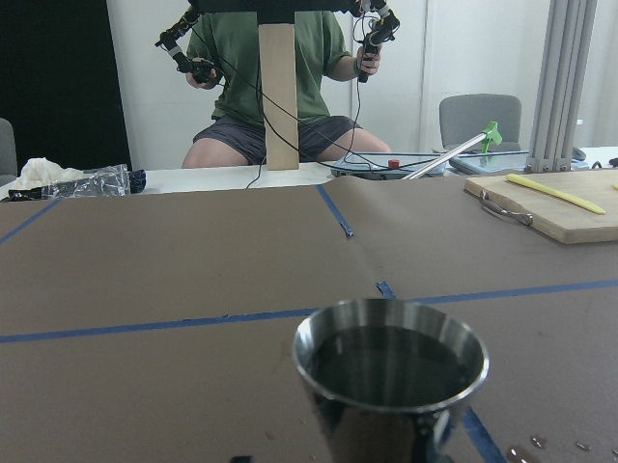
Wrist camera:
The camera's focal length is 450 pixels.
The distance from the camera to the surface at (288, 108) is 1274 millimeters.
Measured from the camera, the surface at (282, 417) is 252 millimeters away.
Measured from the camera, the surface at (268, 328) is 337 millimeters away.
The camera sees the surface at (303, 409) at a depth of 257 millimeters.
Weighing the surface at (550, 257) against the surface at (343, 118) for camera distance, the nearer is the surface at (550, 257).
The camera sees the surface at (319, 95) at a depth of 1664 millimeters.
